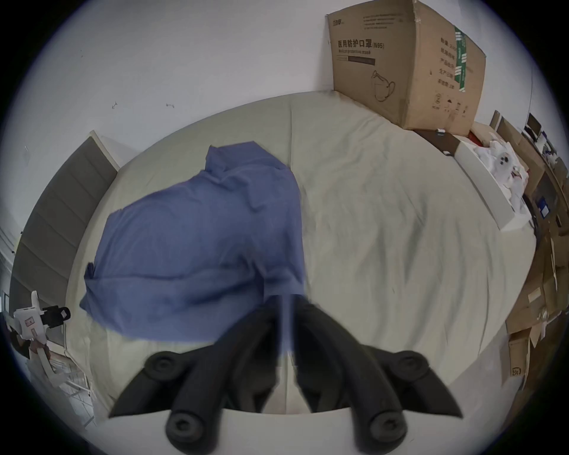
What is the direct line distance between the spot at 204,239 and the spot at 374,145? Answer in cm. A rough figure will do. 43 centimetres
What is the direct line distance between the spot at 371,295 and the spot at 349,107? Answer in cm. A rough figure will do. 66 centimetres
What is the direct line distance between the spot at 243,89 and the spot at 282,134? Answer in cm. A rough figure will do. 58 centimetres
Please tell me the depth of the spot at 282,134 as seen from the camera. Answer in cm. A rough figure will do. 42 centimetres
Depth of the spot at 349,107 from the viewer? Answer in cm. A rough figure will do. 52 centimetres
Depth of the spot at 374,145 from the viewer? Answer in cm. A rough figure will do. 35 centimetres
